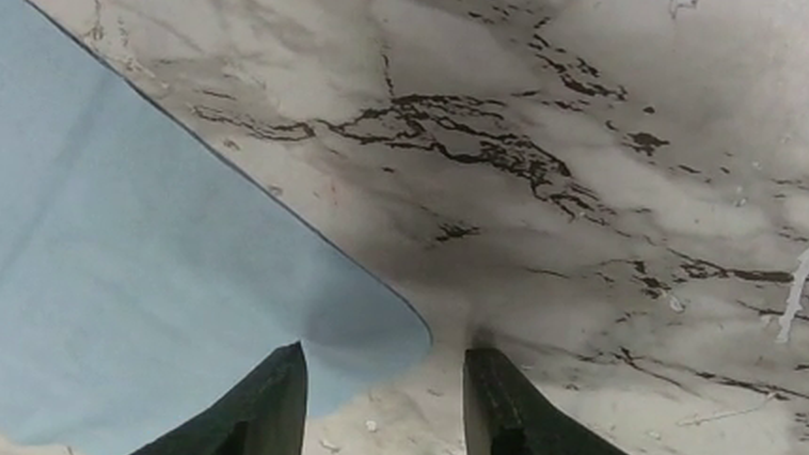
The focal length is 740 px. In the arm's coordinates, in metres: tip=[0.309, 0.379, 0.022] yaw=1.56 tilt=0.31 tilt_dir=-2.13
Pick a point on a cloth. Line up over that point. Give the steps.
Cloth: at (38, 228)
Spot straight below the gripper: (390, 340)
Error right in the image ~ -0.077 m
Error up in the image ~ 0.014 m
Image right, in the arm's axes = (cos(yaw), sin(yaw)) = (cos(1.56), sin(1.56)) = (0.011, 1.000)
Image up, in the arm's axes = (-sin(yaw), cos(yaw)) = (-1.000, 0.011)
Move = error right * image right + error up * image up = -0.077 * (0.011, 1.000) + 0.014 * (-1.000, 0.011) = (-0.015, -0.077) m
New position = tip + move = (0.309, 0.379) + (-0.015, -0.077) = (0.294, 0.302) m
Length of the move = sqrt((-0.015)**2 + (-0.077)**2) = 0.078 m
Lined up before the move (within 0.02 m)? 0.078 >= 0.02, so no
